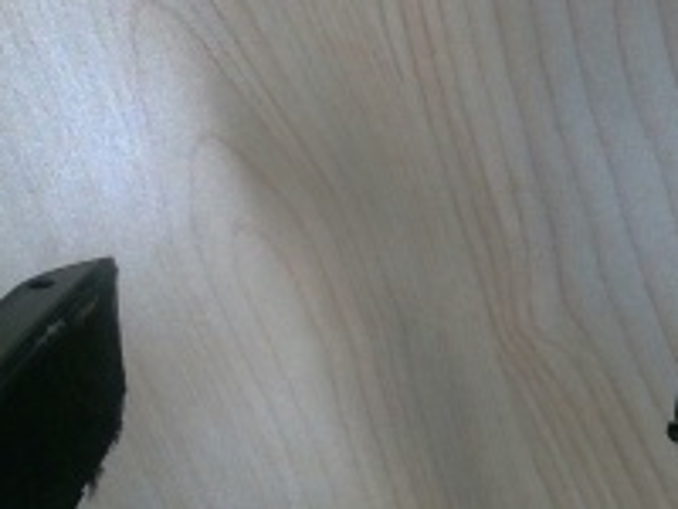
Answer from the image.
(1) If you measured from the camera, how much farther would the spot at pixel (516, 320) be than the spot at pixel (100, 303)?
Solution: Approximately 8.2 cm.
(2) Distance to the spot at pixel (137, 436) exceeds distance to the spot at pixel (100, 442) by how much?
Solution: Approximately 8.4 cm.
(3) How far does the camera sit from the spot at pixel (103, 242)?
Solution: Approximately 16.3 cm.
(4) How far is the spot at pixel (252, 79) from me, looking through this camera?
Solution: Approximately 15.6 cm.
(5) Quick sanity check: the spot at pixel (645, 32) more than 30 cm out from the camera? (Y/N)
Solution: N.
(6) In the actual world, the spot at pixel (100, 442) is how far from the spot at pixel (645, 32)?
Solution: Approximately 13.6 cm.
